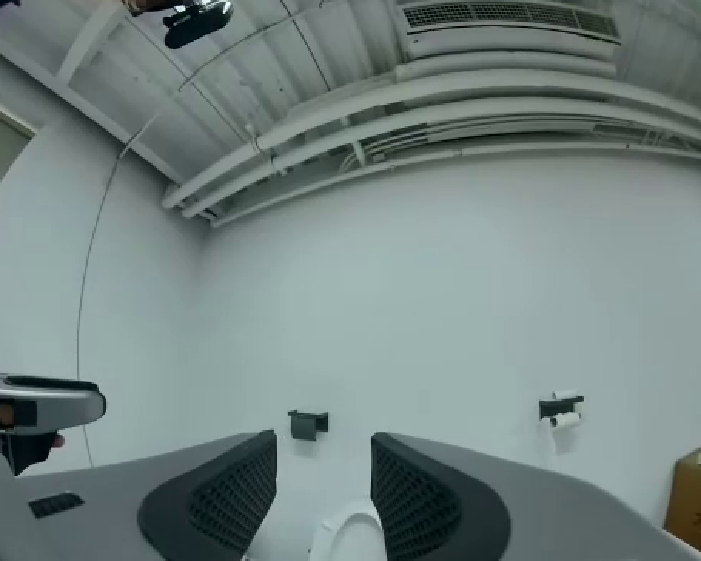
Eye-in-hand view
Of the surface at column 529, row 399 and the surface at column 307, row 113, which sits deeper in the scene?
the surface at column 307, row 113

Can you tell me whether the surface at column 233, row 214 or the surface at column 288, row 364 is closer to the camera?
the surface at column 288, row 364

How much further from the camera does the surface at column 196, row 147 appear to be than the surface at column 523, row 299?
about 50.5 centimetres

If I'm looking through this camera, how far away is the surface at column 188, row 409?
about 123.9 centimetres

